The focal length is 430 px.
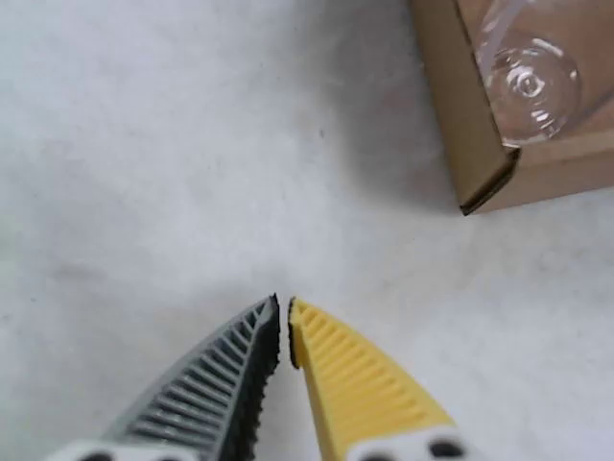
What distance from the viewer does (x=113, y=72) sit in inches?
7.10

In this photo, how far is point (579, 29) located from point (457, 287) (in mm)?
103

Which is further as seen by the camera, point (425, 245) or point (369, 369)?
point (425, 245)

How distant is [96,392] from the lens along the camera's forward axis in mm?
155

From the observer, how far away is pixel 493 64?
0.513ft

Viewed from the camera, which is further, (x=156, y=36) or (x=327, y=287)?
(x=156, y=36)

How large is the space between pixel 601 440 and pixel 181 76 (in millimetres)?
195

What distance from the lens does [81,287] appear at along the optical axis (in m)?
0.16

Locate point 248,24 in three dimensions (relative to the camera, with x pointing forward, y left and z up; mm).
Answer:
(177, 24, 84)

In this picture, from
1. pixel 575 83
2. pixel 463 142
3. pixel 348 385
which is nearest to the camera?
pixel 348 385

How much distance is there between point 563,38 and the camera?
155 mm

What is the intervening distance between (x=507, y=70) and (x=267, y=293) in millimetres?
118

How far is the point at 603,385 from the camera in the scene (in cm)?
13.4

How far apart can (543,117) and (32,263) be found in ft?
0.65

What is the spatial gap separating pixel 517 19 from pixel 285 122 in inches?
3.70

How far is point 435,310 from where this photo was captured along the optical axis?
5.74 inches

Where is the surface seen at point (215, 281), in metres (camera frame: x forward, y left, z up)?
(0.158, 0.034, -0.018)

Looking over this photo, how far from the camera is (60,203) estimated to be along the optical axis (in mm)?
172

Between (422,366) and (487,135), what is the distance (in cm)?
7.7

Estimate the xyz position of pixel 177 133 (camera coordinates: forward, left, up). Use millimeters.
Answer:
(171, 52, 38)

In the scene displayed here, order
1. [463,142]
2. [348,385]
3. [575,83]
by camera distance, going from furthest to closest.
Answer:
[575,83], [463,142], [348,385]

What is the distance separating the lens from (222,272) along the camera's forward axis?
158 mm

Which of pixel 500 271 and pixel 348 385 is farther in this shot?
pixel 500 271
